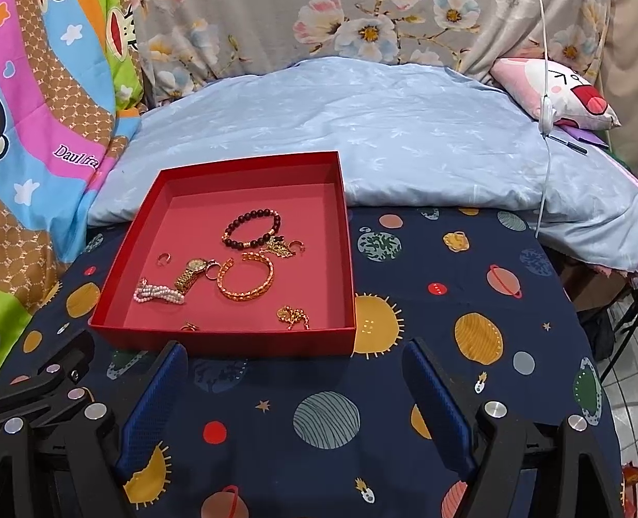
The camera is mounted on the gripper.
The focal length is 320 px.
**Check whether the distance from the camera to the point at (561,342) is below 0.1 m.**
no

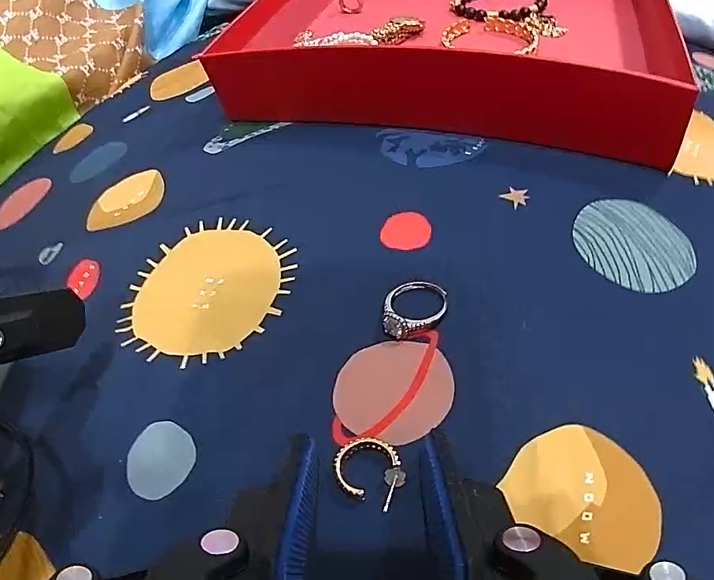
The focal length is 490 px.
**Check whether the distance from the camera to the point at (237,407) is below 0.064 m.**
no

